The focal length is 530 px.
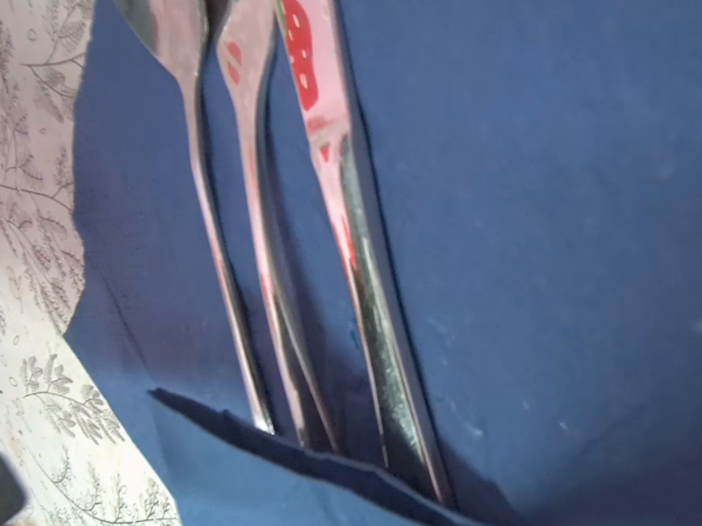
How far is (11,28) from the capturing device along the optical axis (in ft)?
0.705

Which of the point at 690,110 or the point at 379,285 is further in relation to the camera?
the point at 379,285

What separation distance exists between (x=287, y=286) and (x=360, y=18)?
2.06 inches

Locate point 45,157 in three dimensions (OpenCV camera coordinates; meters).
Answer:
(-0.097, -0.031, 0.217)

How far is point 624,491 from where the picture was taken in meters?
0.069

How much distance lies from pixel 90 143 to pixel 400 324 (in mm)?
118

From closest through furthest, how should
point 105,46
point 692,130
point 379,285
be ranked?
1. point 692,130
2. point 379,285
3. point 105,46

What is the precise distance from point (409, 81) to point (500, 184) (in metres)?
0.023

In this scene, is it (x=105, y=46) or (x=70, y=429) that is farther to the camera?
(x=70, y=429)

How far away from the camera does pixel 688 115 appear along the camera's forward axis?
57 millimetres

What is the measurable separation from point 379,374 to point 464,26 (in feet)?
0.193

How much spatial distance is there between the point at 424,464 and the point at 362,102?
0.063m

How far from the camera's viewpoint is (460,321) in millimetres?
88

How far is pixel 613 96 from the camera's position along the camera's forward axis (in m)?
0.064

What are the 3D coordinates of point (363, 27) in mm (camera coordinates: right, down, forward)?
(3, -36, 95)

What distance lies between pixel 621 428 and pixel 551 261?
0.99 inches

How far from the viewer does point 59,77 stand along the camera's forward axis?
196 mm

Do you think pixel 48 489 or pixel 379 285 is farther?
pixel 48 489

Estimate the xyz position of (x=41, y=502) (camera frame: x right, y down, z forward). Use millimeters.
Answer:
(-164, 126, 333)

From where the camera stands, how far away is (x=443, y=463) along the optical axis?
0.315 ft

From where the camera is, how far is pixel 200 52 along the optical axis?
0.130 m

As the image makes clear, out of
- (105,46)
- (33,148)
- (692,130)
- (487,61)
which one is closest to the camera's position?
(692,130)

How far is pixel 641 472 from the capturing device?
66 millimetres
